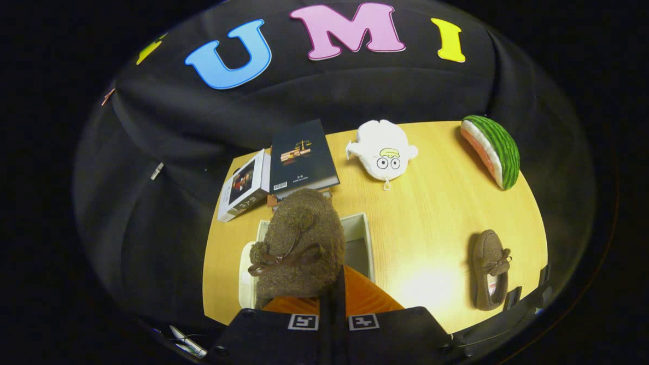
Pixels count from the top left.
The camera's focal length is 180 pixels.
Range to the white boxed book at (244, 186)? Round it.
about 49 cm
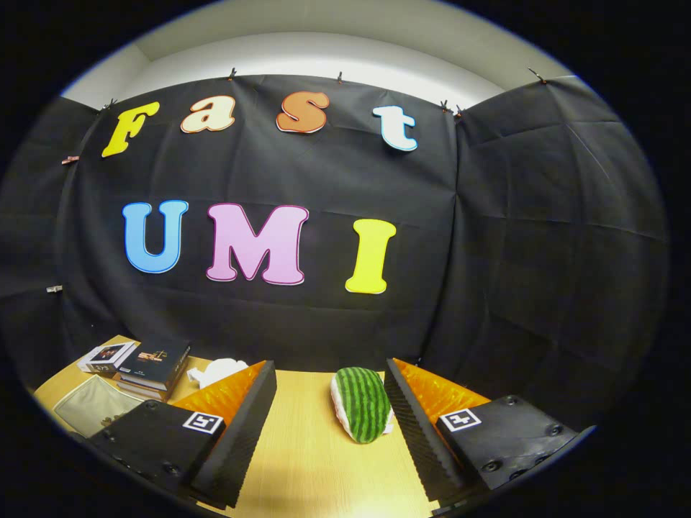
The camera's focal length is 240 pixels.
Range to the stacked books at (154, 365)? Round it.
about 41 cm
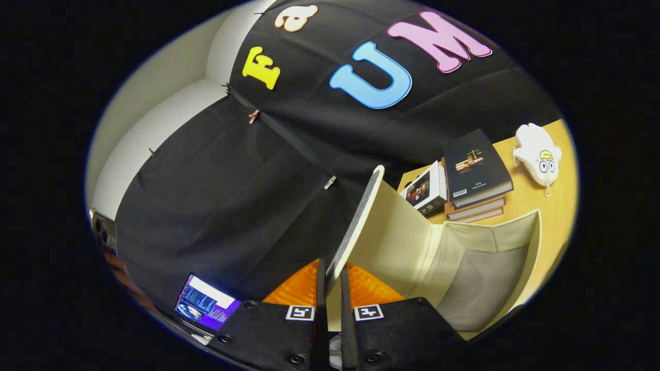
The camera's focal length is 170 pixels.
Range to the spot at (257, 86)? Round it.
about 78 cm
